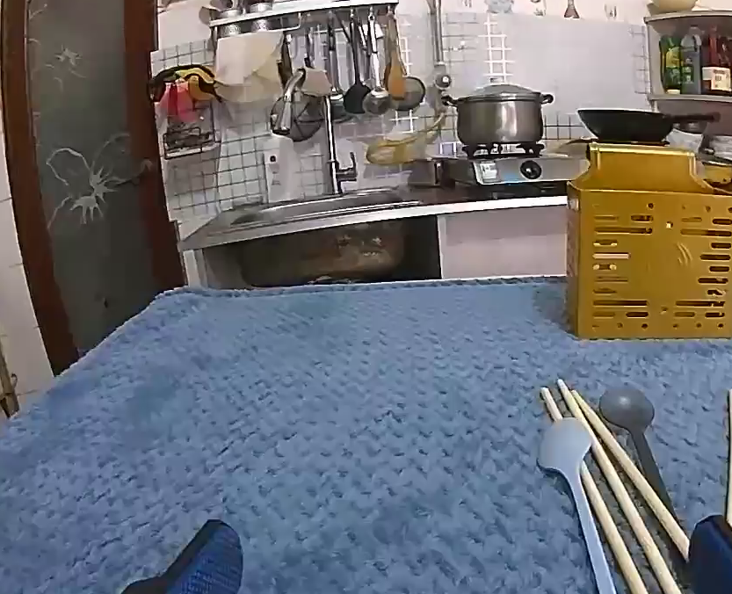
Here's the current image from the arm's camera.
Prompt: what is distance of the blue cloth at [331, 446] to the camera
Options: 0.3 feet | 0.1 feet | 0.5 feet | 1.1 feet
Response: 1.1 feet

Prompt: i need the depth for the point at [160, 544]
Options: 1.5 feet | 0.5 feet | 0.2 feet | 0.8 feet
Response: 0.8 feet

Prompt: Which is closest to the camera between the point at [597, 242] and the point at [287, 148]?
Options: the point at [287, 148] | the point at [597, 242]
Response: the point at [597, 242]

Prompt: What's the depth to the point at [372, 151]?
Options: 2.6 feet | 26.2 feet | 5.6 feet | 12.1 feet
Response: 5.6 feet

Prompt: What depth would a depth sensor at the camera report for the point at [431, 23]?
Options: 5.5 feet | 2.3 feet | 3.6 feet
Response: 5.5 feet

